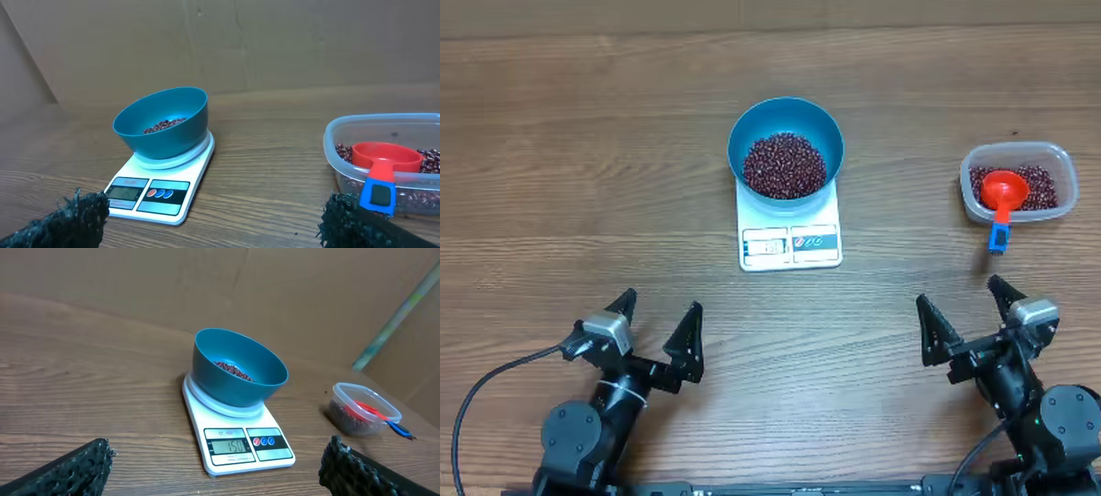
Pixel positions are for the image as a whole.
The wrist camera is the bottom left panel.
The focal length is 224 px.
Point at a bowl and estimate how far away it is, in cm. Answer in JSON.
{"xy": [236, 377], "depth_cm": 30.0}
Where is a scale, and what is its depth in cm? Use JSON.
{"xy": [236, 448], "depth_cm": 31.4}
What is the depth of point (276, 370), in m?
0.408
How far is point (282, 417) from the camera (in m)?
0.454
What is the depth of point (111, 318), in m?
0.524
